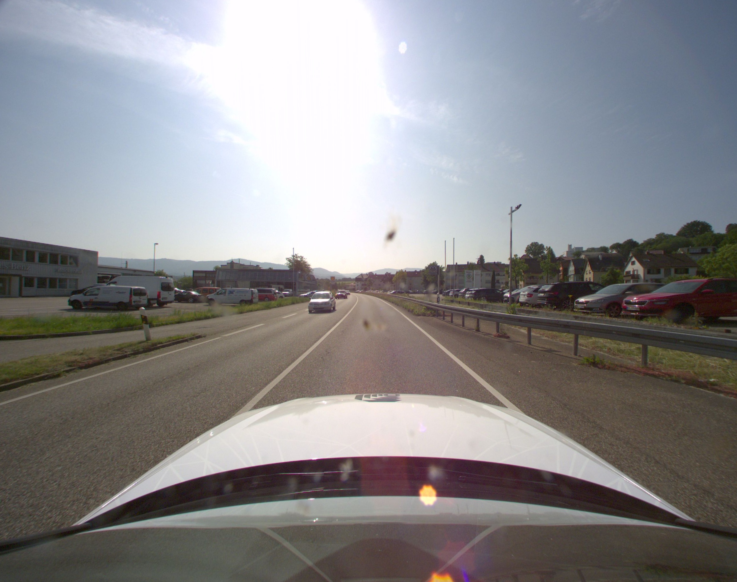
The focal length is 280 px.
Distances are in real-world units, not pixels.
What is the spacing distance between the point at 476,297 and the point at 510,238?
1150cm

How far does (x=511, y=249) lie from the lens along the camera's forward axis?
56.2 feet

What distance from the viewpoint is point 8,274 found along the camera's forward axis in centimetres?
3086

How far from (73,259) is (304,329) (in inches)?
1891

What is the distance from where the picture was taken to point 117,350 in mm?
6761

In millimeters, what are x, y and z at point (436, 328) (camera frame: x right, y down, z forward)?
(2453, 1521, 10842)

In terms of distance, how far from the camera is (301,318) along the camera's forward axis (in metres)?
16.1

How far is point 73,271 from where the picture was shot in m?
38.0

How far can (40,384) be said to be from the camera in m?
4.85

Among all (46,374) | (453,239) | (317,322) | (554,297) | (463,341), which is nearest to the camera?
(46,374)

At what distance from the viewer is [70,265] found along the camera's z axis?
38.4 m

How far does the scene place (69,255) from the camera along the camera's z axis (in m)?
37.4

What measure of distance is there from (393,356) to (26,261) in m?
49.3

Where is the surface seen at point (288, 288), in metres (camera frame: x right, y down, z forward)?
(-21.79, -0.22, 70.44)

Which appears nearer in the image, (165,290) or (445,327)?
(445,327)

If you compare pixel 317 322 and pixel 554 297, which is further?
pixel 554 297

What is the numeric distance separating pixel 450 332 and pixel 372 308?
13.8 meters

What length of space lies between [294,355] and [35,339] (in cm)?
1042

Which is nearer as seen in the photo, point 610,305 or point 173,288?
point 610,305

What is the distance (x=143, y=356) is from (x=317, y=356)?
4382 mm

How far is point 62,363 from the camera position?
18.2 ft

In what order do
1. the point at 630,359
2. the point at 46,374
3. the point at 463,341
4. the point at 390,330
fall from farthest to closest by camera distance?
the point at 390,330, the point at 463,341, the point at 630,359, the point at 46,374

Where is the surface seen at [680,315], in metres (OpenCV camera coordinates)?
(10.21, 0.84, 9.17)
